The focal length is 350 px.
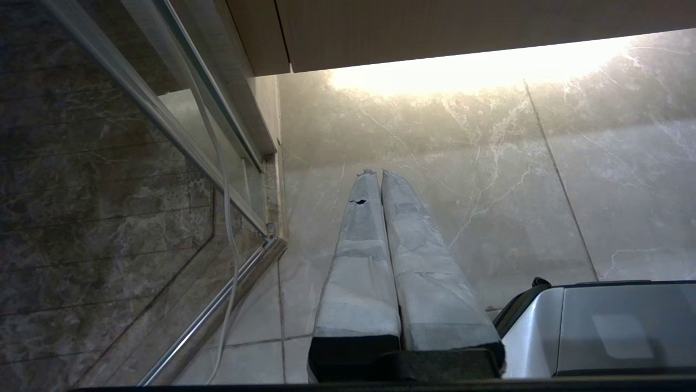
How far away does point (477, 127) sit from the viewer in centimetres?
75.2

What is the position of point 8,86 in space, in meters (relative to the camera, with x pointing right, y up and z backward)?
(-0.766, 0.263, -0.787)

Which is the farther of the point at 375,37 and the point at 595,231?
the point at 595,231

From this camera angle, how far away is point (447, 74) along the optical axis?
79.9cm

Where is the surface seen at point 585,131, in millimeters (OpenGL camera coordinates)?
(509, 154, -741)

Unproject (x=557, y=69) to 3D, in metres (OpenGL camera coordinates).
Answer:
(0.484, 0.309, -0.798)

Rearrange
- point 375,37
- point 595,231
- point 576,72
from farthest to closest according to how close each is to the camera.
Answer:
point 576,72
point 595,231
point 375,37

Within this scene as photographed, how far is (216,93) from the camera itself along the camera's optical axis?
0.449 m

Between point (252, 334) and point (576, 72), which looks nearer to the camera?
point (252, 334)

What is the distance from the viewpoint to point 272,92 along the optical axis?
70.8 cm

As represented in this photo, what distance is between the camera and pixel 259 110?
56.1 cm

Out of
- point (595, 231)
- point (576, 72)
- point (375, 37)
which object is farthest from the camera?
point (576, 72)

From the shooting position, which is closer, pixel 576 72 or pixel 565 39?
pixel 565 39

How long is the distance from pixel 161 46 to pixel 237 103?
0.214m

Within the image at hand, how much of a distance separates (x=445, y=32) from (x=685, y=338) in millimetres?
483

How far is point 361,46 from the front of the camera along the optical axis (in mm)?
524

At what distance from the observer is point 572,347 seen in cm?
38.2

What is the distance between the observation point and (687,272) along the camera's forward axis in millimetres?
626

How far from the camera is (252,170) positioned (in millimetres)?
617

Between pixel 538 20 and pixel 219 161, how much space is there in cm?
50.7

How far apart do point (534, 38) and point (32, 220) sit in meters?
0.957

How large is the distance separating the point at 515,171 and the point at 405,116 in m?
0.256

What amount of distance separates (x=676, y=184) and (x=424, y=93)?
0.536m
